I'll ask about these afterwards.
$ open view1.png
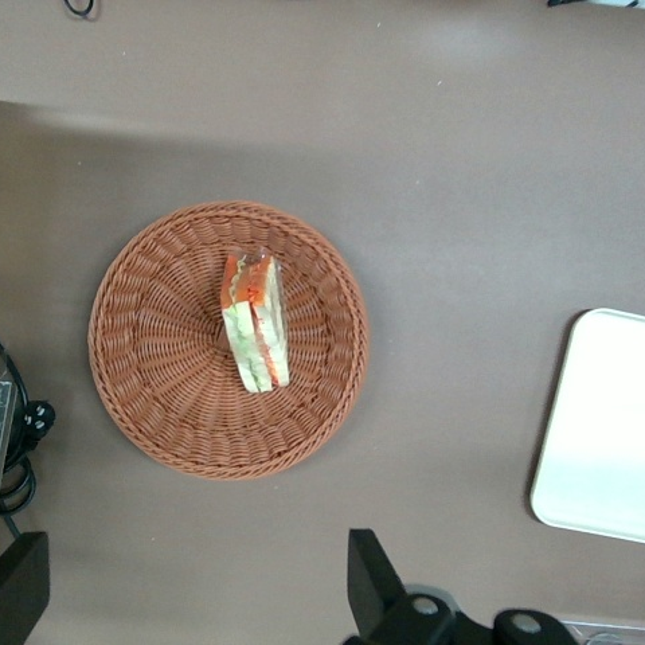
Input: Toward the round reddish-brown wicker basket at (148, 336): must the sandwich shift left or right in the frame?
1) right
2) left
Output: 2
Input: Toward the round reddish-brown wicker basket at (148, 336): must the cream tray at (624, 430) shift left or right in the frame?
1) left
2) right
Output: 1
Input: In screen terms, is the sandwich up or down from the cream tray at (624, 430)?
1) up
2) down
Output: 1
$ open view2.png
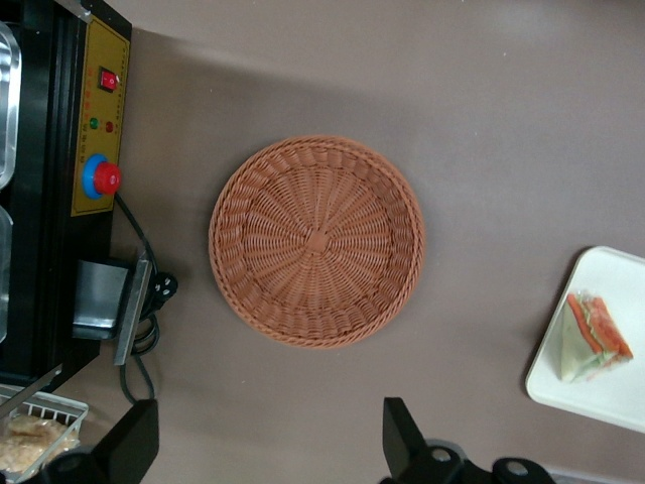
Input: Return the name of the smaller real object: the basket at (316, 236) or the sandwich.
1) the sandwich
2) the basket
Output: 1
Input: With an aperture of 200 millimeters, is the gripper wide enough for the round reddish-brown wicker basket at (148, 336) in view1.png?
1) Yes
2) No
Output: 2
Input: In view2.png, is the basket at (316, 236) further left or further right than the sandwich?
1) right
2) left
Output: 2
